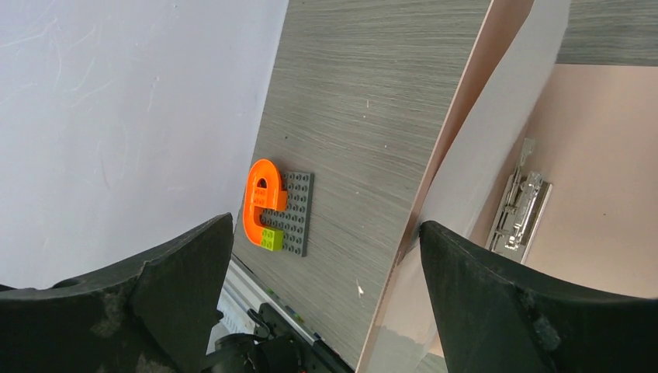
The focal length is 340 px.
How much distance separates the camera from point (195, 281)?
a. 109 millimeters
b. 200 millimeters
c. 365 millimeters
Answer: a. 109 millimeters
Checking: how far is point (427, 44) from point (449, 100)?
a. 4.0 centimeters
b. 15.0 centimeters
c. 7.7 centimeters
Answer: c. 7.7 centimeters
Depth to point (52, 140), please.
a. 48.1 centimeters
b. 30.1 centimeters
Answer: a. 48.1 centimeters
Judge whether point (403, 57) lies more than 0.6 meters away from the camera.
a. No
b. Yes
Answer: a. No
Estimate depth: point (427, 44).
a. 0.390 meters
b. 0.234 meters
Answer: a. 0.390 meters
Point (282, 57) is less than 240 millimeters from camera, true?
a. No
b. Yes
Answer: a. No
